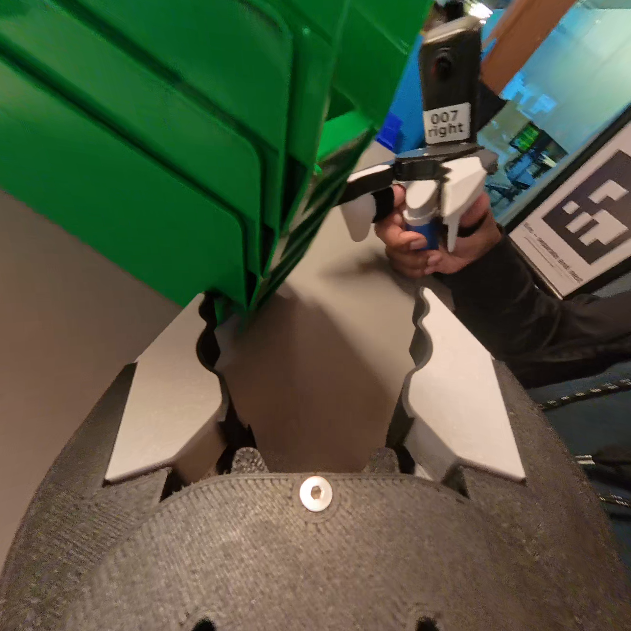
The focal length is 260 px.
Q1. Given the spot at pixel x=173, y=14 and the spot at pixel x=5, y=31, return the one closer to the camera.
A1. the spot at pixel x=173, y=14

Q2. Which is further into the scene, the spot at pixel x=405, y=6 or the spot at pixel x=181, y=303?
A2. the spot at pixel x=181, y=303

Q3. Estimate how far from the lens the spot at pixel x=154, y=393 is.
A3. roughly 7.5 centimeters

Q4. what is distance between the spot at pixel x=450, y=158 and the spot at pixel x=181, y=303
A4. roughly 24.1 centimeters

Q5. Pick the farther one: the spot at pixel x=581, y=142 or the spot at pixel x=450, y=158.
A5. the spot at pixel x=581, y=142

Q6. If you measured straight from the spot at pixel x=154, y=393 to the spot at pixel x=173, y=14 with a ruler, what would you get?
A6. roughly 9.3 centimeters

